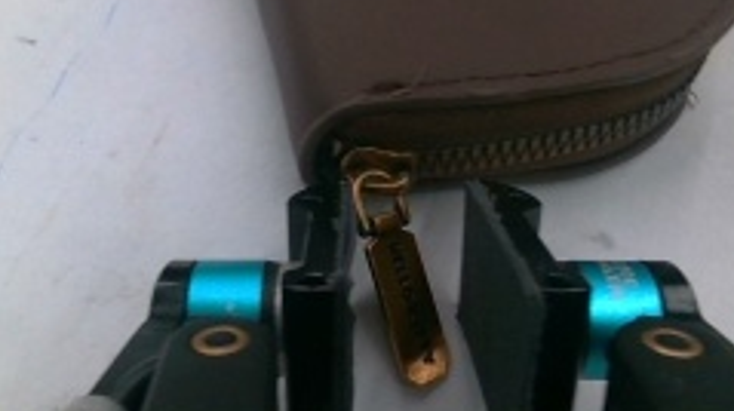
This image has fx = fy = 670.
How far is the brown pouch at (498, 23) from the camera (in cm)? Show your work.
Real size ≈ 7.6 cm
Edges: (265, 23), (732, 23)
Size in pixels = 732 − 265 = 467 px
Depth = focal length × real size / size in pixels = 670 × 7.6 / 467 = 10.9 cm
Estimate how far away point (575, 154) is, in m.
0.112
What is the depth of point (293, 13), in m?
0.108
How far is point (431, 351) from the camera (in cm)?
10.4
